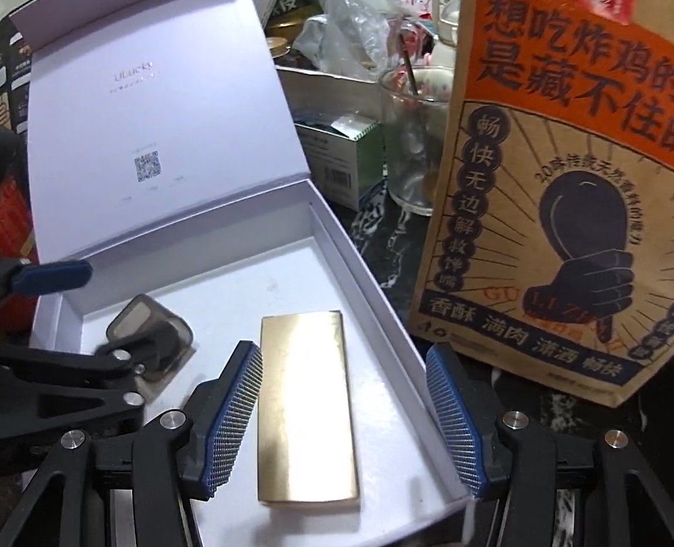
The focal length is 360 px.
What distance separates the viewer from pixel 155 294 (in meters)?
0.26

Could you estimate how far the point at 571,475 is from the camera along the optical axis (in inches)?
2.51

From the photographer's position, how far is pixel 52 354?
4.12 inches

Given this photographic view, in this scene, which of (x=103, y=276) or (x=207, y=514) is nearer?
(x=207, y=514)

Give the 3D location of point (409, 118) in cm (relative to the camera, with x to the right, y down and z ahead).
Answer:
(5.9, -12.5, 26.9)

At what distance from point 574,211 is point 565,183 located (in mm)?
12

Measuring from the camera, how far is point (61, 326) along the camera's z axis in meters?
0.21

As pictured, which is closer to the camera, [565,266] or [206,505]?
[565,266]

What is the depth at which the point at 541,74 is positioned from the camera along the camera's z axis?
0.09 meters

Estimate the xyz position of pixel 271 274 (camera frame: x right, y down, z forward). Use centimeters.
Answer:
(-4.9, 0.1, 26.4)

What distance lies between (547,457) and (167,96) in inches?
11.71

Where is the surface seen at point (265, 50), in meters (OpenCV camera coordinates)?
(-0.058, -0.174, 0.241)

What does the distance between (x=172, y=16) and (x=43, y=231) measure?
208mm

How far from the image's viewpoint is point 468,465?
0.07 m

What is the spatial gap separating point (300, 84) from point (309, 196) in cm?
10.3

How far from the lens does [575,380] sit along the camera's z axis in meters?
0.17

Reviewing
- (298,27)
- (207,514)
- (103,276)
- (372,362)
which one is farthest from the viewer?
(298,27)

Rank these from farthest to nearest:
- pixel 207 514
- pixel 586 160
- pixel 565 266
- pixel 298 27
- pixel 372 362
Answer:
pixel 298 27, pixel 372 362, pixel 207 514, pixel 565 266, pixel 586 160

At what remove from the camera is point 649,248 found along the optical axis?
0.10 metres

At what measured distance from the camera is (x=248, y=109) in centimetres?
23.9

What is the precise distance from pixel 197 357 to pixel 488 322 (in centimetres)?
18.1

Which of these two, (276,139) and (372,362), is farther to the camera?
(276,139)

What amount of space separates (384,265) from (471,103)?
0.556ft
